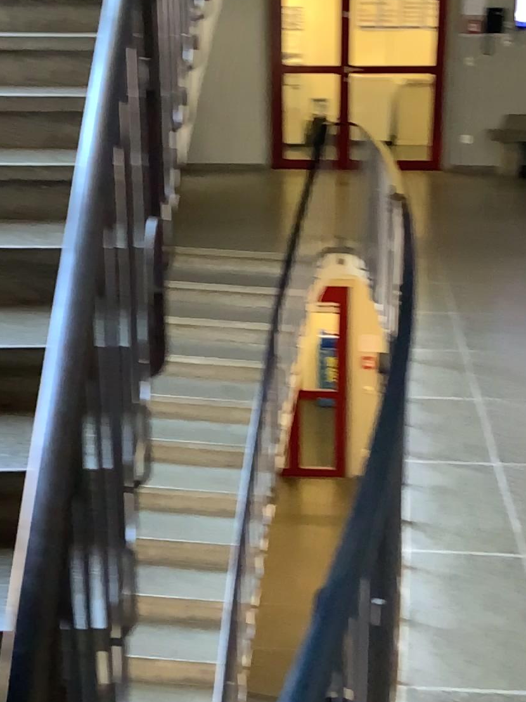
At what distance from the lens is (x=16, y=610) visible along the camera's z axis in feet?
3.28

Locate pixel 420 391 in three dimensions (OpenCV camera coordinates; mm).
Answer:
(703, 181, 4512)

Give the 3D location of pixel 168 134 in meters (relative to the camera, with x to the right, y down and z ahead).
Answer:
(-0.27, -0.61, 2.84)

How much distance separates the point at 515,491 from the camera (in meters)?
3.56

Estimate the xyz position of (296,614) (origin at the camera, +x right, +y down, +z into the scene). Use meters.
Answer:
(0.04, 0.32, 1.26)

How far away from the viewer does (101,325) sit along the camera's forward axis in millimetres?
1546

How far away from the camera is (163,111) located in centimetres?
282

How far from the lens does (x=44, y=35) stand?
342cm

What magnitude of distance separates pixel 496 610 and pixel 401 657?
0.38 m

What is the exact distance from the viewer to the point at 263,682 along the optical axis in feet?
3.95

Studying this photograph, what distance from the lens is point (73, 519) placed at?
1382 millimetres

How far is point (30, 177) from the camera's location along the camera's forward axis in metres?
2.73

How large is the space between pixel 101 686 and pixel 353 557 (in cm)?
58

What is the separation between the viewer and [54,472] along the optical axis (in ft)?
4.16
